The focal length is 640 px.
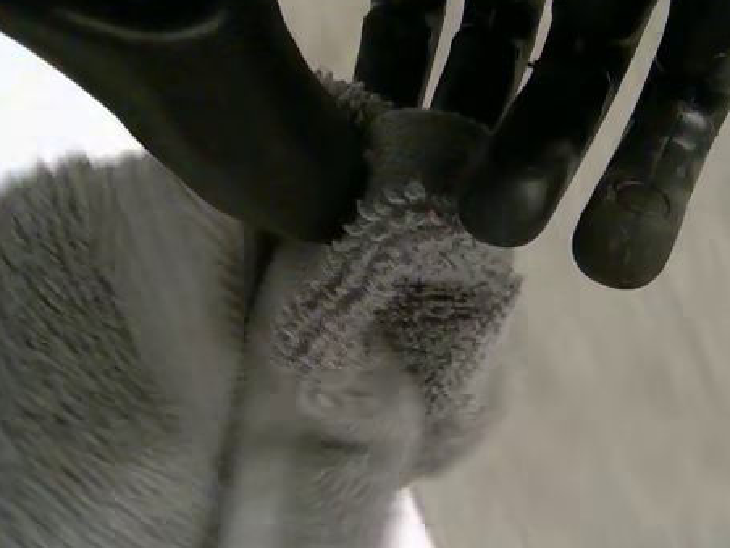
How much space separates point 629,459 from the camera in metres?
0.546

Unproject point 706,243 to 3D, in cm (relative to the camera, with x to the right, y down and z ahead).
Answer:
(29.1, -2.6, 51.9)

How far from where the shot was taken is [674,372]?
1.742 ft

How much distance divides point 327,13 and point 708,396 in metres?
0.505

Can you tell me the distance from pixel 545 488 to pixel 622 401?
0.358 feet

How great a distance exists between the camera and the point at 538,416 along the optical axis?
574 mm

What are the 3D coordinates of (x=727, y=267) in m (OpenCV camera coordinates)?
(0.307, -0.006, 0.514)

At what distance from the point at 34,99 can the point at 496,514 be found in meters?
0.502

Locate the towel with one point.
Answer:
[378, 291]

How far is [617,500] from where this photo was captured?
55.0 centimetres

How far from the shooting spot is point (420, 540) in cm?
59.0

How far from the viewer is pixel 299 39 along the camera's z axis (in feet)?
2.135

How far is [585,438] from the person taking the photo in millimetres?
559

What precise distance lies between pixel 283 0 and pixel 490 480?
51.7 centimetres

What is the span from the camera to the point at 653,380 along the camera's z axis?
53.7cm
